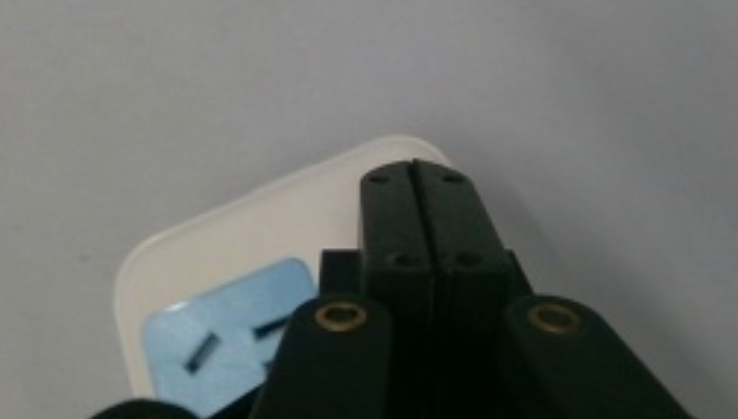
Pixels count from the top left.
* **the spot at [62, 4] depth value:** 0.176m.
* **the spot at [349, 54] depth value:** 0.155m.
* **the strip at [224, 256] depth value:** 0.119m.
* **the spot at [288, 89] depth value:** 0.156m.
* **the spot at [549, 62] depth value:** 0.145m.
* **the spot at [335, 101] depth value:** 0.153m.
